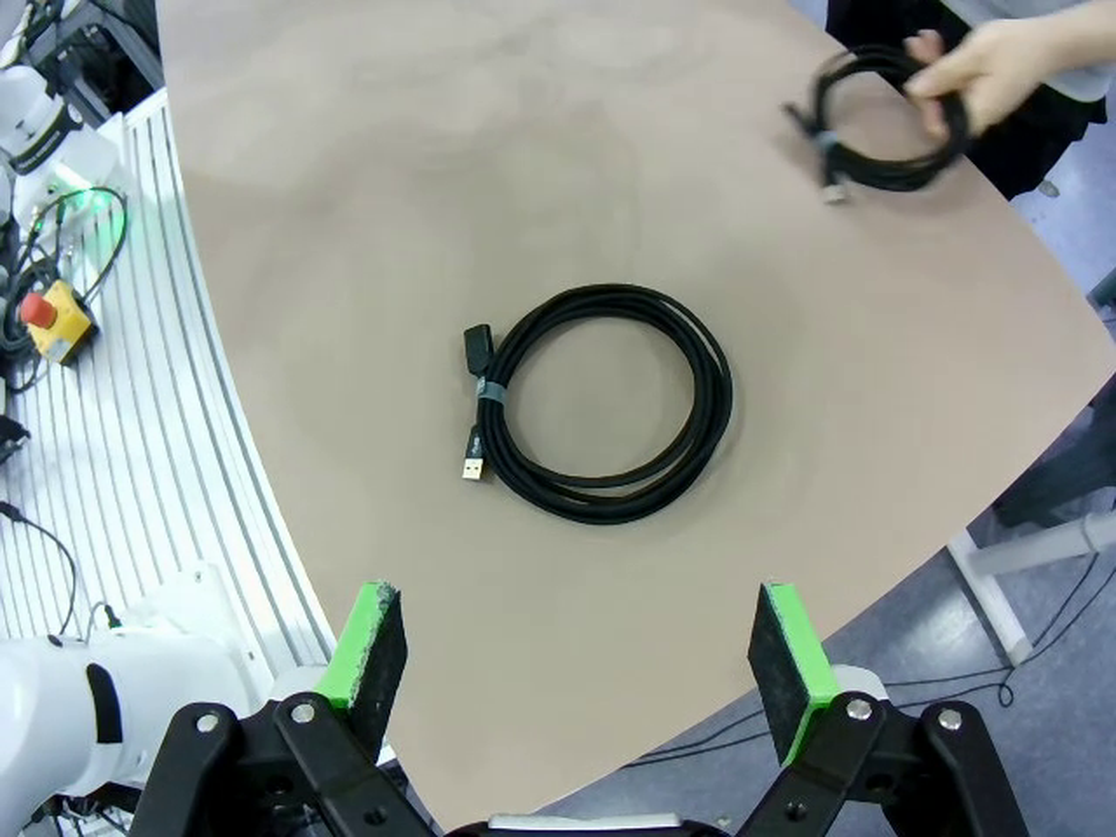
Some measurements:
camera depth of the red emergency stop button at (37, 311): 563 millimeters
